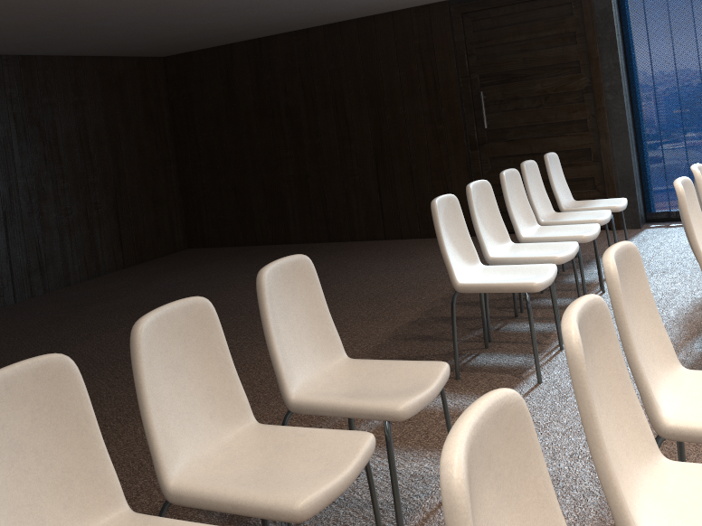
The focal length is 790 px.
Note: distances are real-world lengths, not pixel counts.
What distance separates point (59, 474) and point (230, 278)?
18.8ft

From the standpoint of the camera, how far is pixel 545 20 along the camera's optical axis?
7.50 metres

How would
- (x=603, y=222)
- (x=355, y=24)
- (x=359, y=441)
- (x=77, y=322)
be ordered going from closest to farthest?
(x=359, y=441)
(x=603, y=222)
(x=77, y=322)
(x=355, y=24)

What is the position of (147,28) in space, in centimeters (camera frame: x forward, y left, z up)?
(714, 191, 218)

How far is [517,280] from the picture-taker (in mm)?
4002

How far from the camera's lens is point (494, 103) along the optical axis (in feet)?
26.1

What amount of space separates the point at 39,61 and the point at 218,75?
215 cm

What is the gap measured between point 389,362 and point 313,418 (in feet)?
3.34

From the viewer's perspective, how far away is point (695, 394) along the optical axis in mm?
2400

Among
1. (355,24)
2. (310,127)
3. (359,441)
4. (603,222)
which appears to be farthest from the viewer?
(310,127)

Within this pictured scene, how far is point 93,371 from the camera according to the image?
5.13 metres

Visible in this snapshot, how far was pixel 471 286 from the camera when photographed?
13.3ft

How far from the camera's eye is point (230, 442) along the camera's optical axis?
2.45 m

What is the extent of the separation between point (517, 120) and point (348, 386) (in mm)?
5585

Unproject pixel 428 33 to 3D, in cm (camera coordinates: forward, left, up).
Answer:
(804, -81, 238)

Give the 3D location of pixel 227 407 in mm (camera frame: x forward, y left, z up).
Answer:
(2498, 374, -427)

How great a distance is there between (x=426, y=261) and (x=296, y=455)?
16.6ft

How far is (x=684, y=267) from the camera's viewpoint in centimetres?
585

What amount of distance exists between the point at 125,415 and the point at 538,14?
5478mm

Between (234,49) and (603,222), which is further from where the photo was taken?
(234,49)

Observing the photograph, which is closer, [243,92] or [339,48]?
[339,48]

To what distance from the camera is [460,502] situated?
111cm
